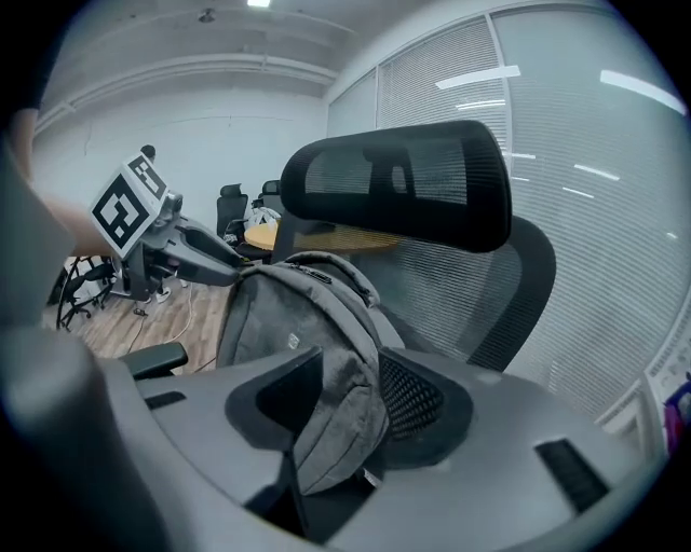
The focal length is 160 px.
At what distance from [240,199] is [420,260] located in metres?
2.293

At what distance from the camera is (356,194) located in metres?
0.243

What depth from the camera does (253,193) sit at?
1977 millimetres

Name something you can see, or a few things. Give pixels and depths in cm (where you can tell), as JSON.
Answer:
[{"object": "fabric there", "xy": [335, 431]}, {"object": "backpack", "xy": [290, 322], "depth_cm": 21.6}]

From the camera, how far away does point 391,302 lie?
0.235 metres

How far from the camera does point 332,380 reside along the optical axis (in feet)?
0.530

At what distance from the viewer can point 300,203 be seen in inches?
11.64

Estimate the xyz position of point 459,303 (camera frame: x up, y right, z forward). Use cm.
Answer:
(-4.1, 14.4, 18.6)

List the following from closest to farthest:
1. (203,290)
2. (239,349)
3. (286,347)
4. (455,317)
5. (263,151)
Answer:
(455,317)
(286,347)
(239,349)
(203,290)
(263,151)

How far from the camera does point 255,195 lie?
6.567ft

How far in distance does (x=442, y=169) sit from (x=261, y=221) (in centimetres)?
168.6

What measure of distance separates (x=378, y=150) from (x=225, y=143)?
2663mm

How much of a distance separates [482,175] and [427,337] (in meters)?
0.205

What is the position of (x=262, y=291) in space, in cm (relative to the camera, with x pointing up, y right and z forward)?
(-2.9, -12.8, 22.9)

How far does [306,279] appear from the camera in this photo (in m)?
0.190

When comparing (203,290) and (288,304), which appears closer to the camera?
(288,304)

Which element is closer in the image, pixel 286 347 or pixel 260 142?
pixel 286 347

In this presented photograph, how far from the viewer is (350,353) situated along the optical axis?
0.147 m
